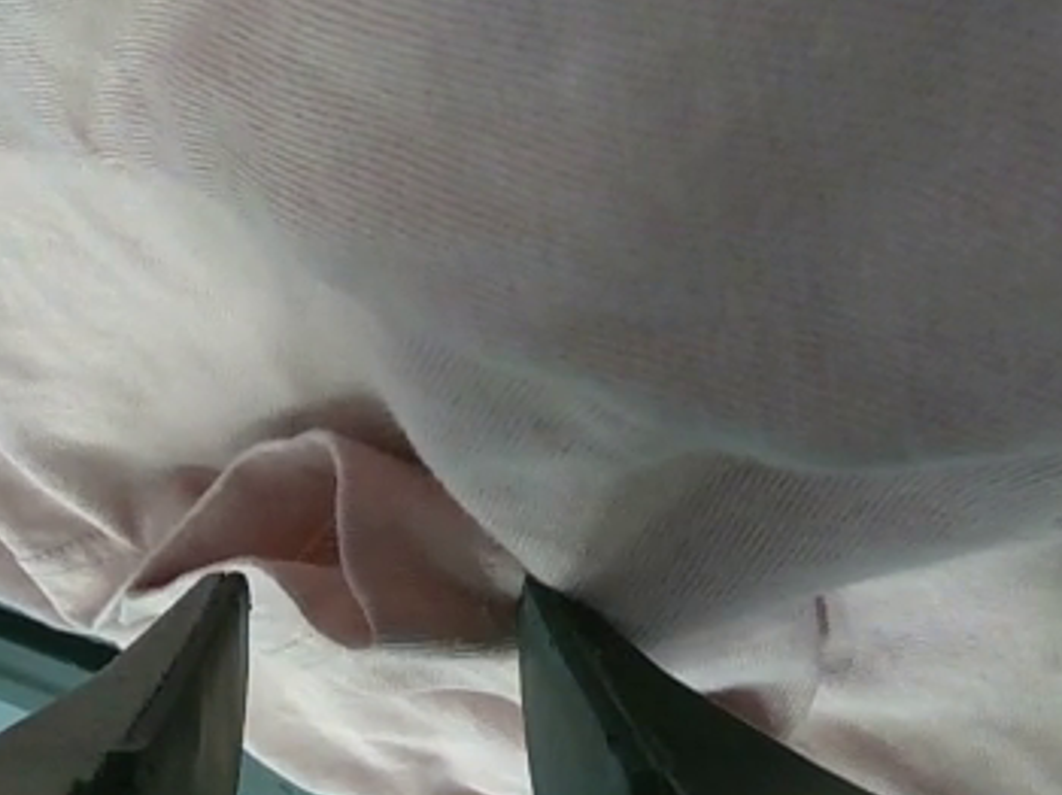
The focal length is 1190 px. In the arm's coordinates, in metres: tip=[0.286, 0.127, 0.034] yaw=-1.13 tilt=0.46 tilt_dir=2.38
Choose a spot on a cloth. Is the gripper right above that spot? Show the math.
Cloth: pixel (723, 168)
Going straight down, the gripper lands at: (380, 595)
Gap right in the image ≈ 0.024 m
Gap up in the image ≈ 0.085 m
Image right, in the arm's axes = (cos(yaw), sin(yaw)) = (cos(-1.13), sin(-1.13)) = (0.427, -0.904)
Image up, in the arm's axes = (-sin(yaw), cos(yaw)) = (0.904, 0.427)
Move = gap right × image right + gap up × image up = 0.024 × (0.427, -0.904) + 0.085 × (0.904, 0.427) = (0.087, 0.015) m
New position = tip + move = (0.286, 0.127) + (0.087, 0.015) = (0.373, 0.142) m
Distance to move = √(0.087² + 0.015²) = 0.088 m
Lined up (within 0.02 m)? 0.088 ≥ 0.02, so no
